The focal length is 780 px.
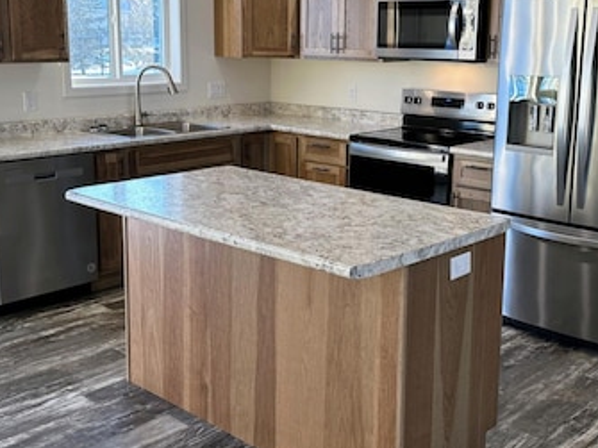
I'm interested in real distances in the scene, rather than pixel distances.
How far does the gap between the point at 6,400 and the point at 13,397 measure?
0.12 ft

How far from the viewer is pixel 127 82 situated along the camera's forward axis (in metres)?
5.23

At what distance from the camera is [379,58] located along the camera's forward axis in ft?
16.3

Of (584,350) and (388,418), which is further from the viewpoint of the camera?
(584,350)

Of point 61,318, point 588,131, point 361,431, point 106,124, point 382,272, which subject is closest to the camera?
point 382,272

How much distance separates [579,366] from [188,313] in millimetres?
1913

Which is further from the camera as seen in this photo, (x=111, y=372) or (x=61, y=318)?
(x=61, y=318)

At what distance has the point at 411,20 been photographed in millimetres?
4759

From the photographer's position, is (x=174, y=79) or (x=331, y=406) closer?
(x=331, y=406)

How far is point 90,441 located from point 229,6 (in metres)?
3.41

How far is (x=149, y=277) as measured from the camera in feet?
10.6

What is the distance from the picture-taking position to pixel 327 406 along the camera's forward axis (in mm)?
2663

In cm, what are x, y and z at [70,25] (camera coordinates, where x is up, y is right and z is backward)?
(127, -146, -491)

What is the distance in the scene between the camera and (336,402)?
104 inches

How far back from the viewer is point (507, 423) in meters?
3.21

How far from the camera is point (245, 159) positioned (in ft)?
17.5

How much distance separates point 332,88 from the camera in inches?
225

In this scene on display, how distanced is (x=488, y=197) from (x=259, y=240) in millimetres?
2212

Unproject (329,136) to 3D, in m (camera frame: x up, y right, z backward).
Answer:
(0.57, 0.20, -5.01)

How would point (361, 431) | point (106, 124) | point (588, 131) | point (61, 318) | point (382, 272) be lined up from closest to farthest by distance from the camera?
point (382, 272)
point (361, 431)
point (588, 131)
point (61, 318)
point (106, 124)

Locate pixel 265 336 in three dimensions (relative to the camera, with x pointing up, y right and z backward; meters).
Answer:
(-0.40, -0.12, -2.81)

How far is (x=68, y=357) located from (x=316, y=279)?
1749 millimetres

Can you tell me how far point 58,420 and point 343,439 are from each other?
4.14 feet
